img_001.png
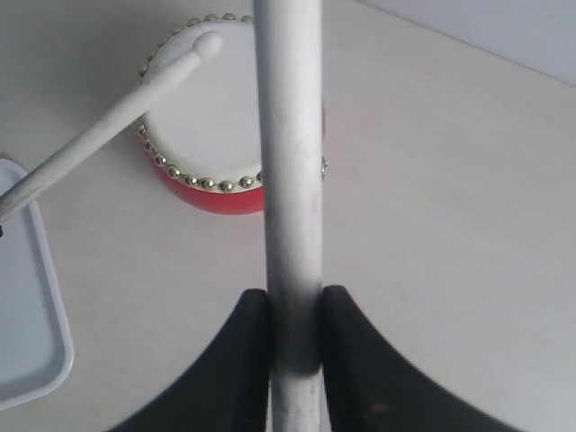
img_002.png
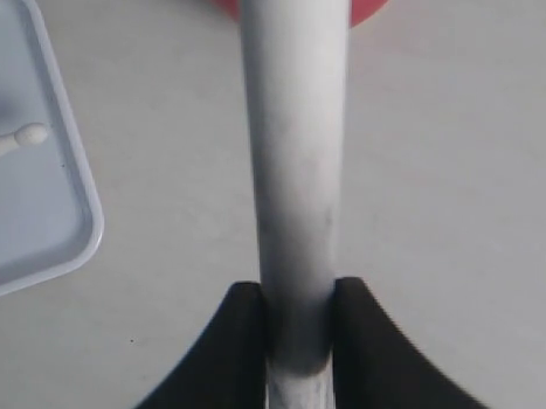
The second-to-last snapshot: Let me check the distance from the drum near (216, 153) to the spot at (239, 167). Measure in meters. 0.017
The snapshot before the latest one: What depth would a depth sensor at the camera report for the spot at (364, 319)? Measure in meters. 0.097
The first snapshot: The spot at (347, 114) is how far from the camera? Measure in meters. 0.394
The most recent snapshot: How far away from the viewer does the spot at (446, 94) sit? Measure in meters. 0.350
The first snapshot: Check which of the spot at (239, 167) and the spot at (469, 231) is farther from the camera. spot at (469, 231)
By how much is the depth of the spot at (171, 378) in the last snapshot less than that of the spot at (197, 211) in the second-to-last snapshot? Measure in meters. 0.293
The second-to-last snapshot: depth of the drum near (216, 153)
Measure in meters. 0.277
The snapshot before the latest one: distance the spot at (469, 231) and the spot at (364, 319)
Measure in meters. 0.312
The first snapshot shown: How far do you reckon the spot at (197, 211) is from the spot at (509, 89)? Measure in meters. 0.297
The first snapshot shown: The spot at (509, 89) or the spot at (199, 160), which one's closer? spot at (199, 160)
